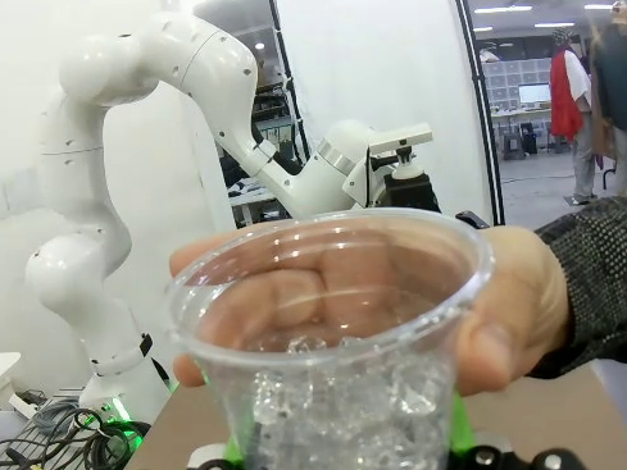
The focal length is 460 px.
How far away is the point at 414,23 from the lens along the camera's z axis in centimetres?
201.4

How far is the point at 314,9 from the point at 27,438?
205.4cm

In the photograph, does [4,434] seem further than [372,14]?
No

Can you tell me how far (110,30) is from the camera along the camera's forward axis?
1.59m

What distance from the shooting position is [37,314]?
2.04 metres

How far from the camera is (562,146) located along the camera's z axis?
224.00 inches

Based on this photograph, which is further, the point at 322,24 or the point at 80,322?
the point at 322,24

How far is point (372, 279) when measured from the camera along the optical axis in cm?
13.8

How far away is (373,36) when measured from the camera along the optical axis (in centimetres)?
203.7

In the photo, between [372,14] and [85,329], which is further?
[372,14]

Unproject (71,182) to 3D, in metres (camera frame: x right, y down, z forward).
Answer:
(-0.381, -0.087, 0.650)

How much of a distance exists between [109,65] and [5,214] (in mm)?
1813

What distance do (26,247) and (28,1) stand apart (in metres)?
1.17

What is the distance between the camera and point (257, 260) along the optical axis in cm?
13.4

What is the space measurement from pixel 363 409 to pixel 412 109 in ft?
7.14

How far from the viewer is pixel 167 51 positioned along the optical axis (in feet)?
1.92

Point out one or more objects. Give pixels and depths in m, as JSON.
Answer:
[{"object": "cup", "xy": [341, 365], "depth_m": 0.080}]

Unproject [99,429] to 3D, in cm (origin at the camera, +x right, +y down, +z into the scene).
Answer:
(-37.9, 33.8, 69.3)
